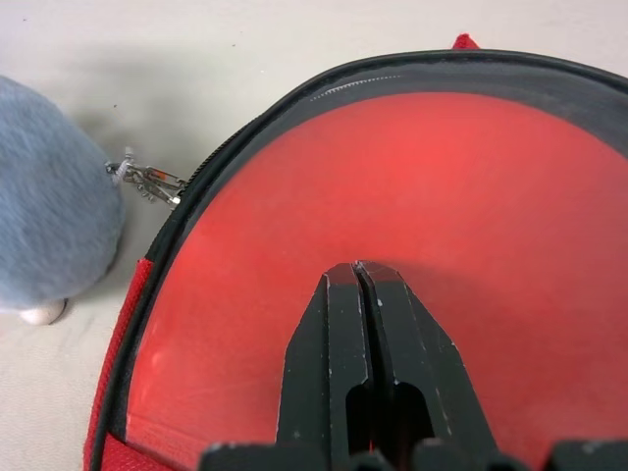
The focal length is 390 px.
Query: How far away from the viewer does the spot at pixel column 46, row 391 sit?
Result: 0.15 meters.
Query: Check whether the distance from the camera to the spot at pixel column 115, row 207 exceeds 0.24 meters. (yes/no)
Result: No.
Query: Please compare the spot at pixel column 487, row 86 and the spot at pixel column 99, row 442 and say which is nearer to the camera.
Result: The spot at pixel column 99, row 442.
